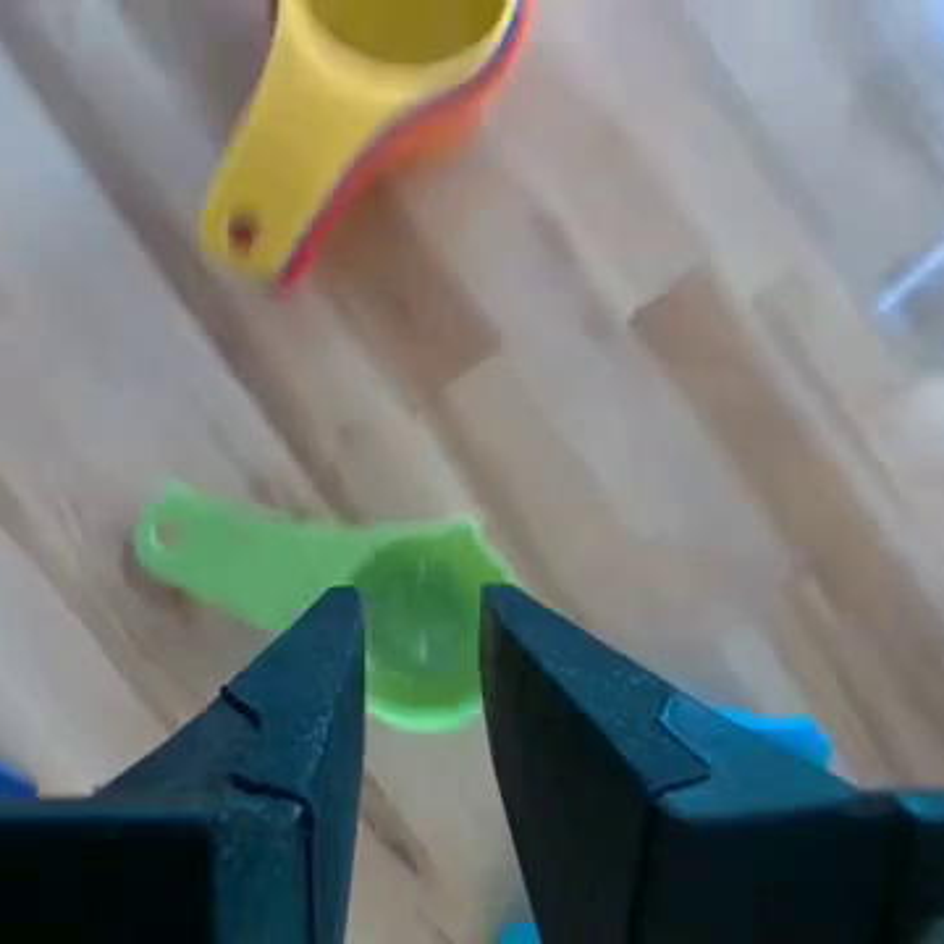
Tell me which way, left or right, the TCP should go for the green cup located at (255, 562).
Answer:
left
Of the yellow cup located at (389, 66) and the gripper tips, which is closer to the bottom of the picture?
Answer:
the gripper tips
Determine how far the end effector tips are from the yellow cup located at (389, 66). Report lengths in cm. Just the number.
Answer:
20.3
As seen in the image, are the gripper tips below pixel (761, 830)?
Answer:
no
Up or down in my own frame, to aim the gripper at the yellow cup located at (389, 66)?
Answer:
up
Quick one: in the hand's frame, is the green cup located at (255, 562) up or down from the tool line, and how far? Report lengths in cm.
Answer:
down 7.0
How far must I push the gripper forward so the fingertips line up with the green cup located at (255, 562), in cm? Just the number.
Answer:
15.8
